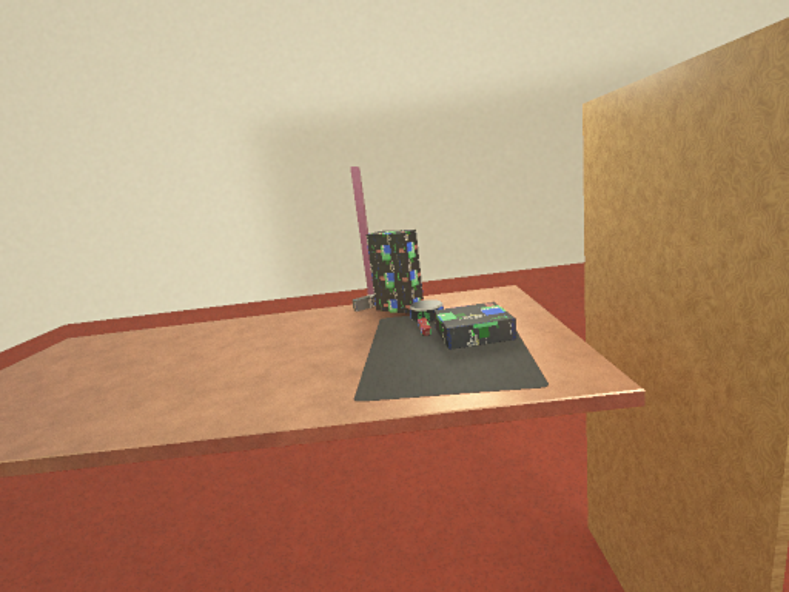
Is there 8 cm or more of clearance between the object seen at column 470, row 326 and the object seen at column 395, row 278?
yep
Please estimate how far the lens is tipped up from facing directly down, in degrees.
76 degrees
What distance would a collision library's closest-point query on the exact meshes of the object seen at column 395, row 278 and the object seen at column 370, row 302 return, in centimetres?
2 cm
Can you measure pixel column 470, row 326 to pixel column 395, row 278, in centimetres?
34 cm
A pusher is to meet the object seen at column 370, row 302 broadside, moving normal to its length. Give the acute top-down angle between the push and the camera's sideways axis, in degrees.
61 degrees
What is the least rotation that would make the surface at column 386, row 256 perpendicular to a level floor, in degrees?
0 degrees
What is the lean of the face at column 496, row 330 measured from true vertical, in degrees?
1 degree
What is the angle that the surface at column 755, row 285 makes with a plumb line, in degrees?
0 degrees
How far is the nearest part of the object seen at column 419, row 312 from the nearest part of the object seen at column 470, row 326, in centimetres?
6 cm
